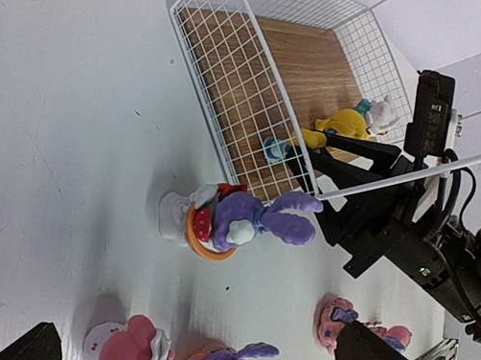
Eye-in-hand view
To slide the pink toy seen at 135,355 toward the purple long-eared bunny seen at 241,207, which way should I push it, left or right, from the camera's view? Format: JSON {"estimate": "right"}
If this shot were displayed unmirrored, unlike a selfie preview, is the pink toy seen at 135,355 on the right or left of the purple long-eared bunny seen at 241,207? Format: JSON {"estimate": "left"}
